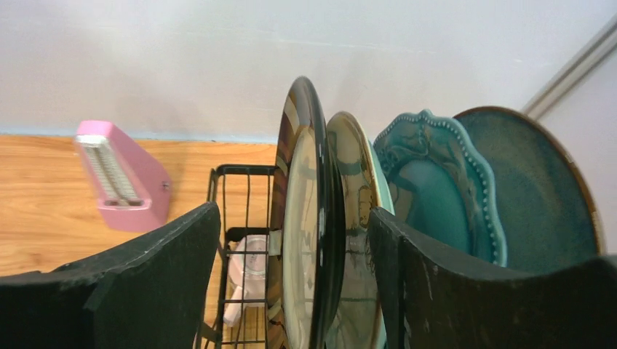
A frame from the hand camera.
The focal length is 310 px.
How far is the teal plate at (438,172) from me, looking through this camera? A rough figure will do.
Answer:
Approximately 23 cm.
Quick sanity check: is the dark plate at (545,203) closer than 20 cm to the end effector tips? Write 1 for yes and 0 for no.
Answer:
1
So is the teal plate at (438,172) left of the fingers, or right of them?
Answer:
Hmm, right.
